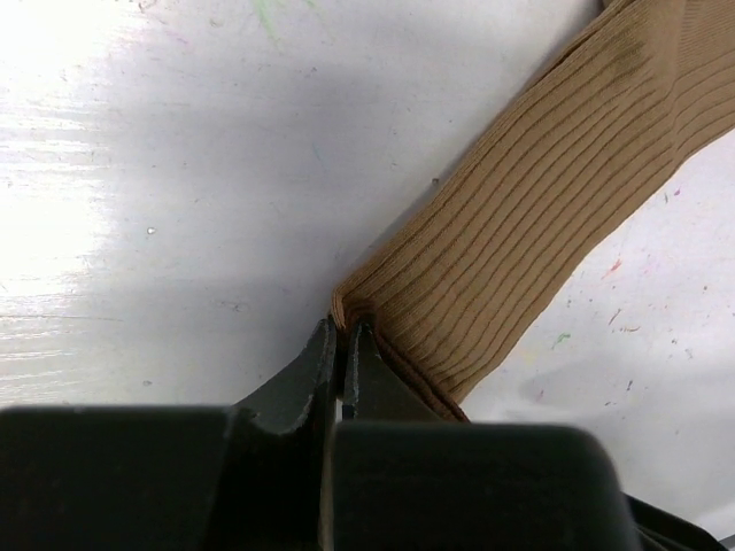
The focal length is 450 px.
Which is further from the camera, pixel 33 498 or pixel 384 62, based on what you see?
pixel 384 62

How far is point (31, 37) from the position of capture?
0.098 meters

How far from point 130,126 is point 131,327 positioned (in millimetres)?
56

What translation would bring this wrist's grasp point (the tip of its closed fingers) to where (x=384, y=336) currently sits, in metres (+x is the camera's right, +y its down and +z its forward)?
(0.013, 0.003, 0.013)

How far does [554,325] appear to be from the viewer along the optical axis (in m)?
0.197

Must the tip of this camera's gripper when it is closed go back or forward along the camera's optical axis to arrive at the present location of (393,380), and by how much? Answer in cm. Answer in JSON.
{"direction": "back", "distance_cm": 5.5}

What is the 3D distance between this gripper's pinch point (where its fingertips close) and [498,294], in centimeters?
6.3

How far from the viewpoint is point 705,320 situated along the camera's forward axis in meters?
0.242

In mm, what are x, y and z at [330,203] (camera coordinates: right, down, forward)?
(-11, -23, 138)

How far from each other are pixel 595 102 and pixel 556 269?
0.063 metres

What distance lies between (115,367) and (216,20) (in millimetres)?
100

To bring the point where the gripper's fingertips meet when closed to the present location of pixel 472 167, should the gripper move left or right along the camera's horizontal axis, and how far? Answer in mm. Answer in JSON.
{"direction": "right", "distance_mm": 42}

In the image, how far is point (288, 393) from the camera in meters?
0.086

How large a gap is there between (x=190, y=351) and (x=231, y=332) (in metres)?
0.014

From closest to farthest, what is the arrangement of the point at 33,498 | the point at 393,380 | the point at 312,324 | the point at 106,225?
the point at 33,498, the point at 393,380, the point at 106,225, the point at 312,324

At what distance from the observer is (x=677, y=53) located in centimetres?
16.5

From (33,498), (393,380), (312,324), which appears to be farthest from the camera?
(312,324)

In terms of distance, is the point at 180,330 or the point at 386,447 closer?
the point at 386,447

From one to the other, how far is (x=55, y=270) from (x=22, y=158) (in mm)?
29

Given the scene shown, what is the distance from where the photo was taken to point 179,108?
0.114 m

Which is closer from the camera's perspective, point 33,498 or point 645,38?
point 33,498

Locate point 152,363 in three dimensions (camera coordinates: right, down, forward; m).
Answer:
(-0.065, 0.026, 0.136)

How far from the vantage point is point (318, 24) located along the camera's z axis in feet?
0.389

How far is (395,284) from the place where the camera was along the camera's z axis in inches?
6.14

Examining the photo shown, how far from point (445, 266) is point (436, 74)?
0.208 feet

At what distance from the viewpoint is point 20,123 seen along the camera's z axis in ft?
0.338

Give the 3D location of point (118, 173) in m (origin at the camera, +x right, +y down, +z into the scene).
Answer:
(-0.063, -0.027, 0.114)
